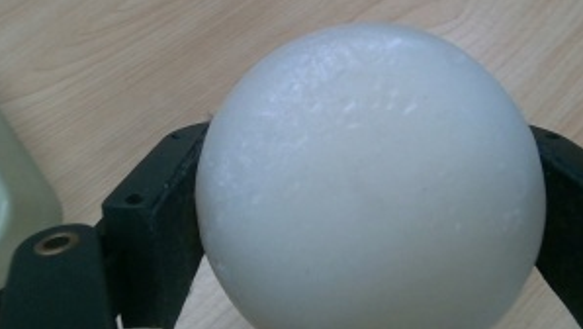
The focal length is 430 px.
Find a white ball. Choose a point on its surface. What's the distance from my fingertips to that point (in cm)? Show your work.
Where the fingertips would meet: pixel (349, 153), depth ≈ 11.4 cm
White ball: pixel (372, 198), depth ≈ 6.8 cm
Forward = object depth − fingertip depth = 6.8 − 11.4 = -4.6 cm
Right of the fingertips ≈ 0.0 cm
Down from the fingertips ≈ 0.4 cm
Distance = √(forward² + right² + down²) = √((-4.6)² + 0.0² + 0.4²) = 4.6 cm
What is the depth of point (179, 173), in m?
0.08
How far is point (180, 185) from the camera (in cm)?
7.7
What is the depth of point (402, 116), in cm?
7.1
